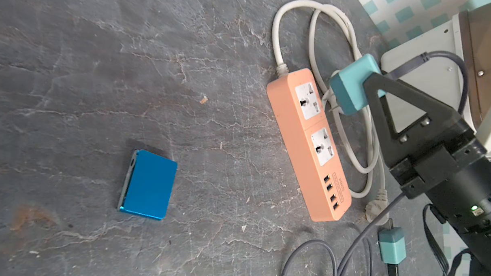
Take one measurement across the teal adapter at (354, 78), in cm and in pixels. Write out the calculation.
Physical span ≈ 3.3 cm
Opposite edges: (346, 67), (366, 96)
Span in pixels = √((366 - 346)² + (96 - 67)²) = 35 px
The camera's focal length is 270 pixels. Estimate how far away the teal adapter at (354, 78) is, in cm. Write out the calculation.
Depth = focal length × physical span / span in pixels = 270 × 3.3 / 35 = 25.5 cm
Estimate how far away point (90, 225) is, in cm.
16.3
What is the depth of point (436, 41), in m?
0.447
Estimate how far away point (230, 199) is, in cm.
23.8
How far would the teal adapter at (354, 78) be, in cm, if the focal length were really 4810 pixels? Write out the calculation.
Depth = focal length × physical span / span in pixels = 4810 × 3.3 / 35 = 453.5 cm
